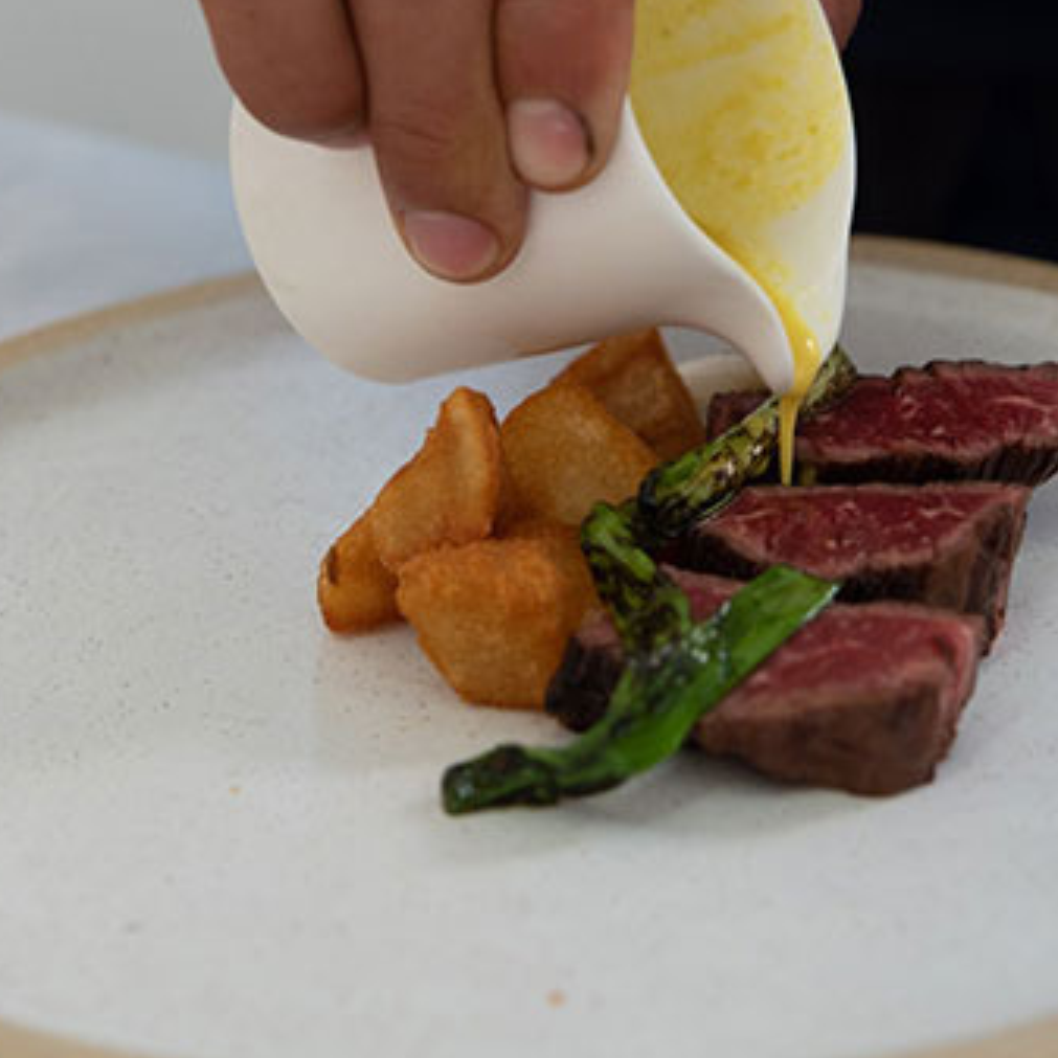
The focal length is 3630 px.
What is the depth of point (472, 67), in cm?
53.7
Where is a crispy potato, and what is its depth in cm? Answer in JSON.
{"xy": [494, 616], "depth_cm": 57.3}
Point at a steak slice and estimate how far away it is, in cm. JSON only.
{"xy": [814, 692], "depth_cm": 54.9}
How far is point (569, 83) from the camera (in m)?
0.54
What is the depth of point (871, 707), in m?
0.54
